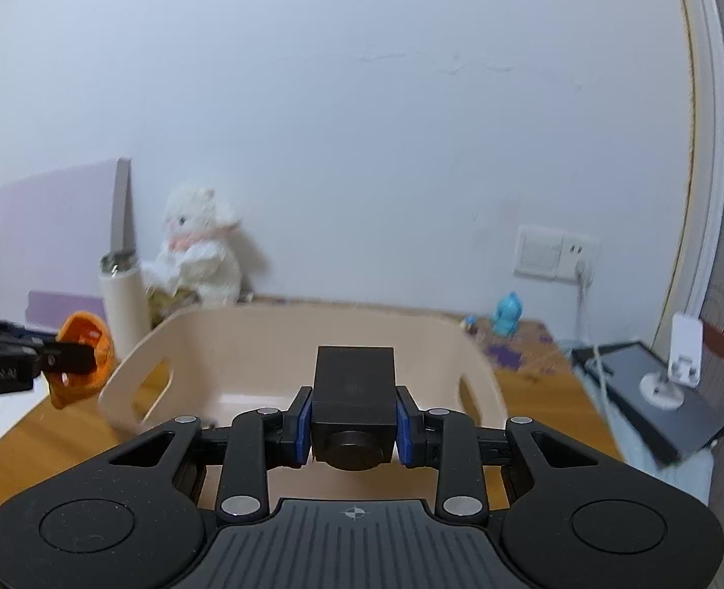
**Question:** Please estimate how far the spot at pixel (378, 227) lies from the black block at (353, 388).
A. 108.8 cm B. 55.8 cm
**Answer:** B. 55.8 cm

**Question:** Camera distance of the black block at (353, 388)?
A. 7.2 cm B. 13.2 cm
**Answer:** B. 13.2 cm

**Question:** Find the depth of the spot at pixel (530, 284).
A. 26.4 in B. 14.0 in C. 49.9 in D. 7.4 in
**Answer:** A. 26.4 in

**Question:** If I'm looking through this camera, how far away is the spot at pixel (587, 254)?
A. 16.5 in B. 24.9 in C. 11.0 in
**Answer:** B. 24.9 in

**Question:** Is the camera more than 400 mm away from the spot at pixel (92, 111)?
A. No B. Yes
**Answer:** B. Yes

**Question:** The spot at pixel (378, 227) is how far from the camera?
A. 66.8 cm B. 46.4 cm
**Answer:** A. 66.8 cm

